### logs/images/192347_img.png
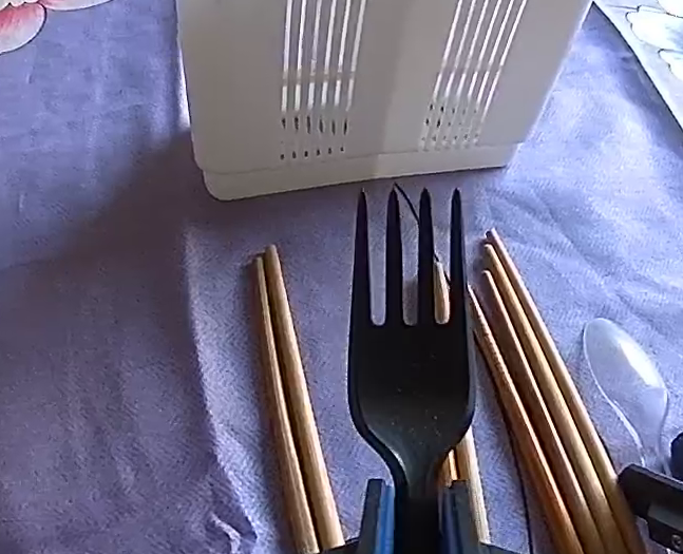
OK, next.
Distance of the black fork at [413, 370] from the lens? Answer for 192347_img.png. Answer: Somewhere near 130mm.
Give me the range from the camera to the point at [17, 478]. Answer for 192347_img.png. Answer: Roughly 180mm.
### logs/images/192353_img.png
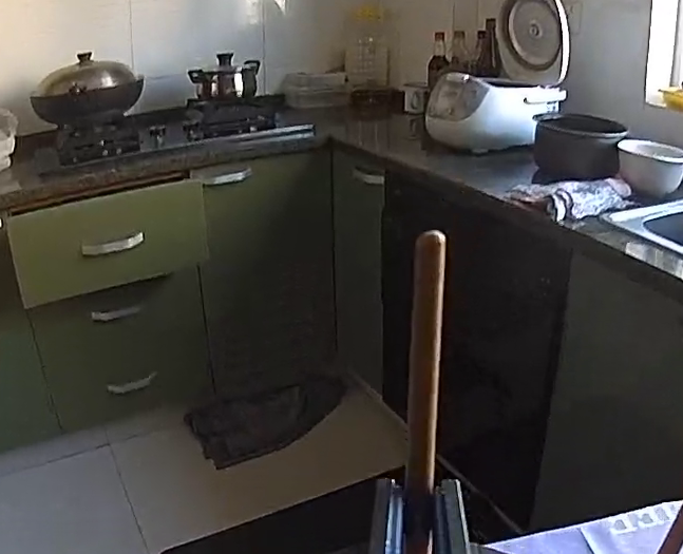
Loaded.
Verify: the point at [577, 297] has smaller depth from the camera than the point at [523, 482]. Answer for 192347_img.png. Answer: no
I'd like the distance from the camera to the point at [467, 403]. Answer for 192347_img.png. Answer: Somewhere near 126mm.
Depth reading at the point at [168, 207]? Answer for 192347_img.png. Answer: It's about 243mm away.
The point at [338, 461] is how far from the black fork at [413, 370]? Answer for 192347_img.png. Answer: About 75mm, straight-line.
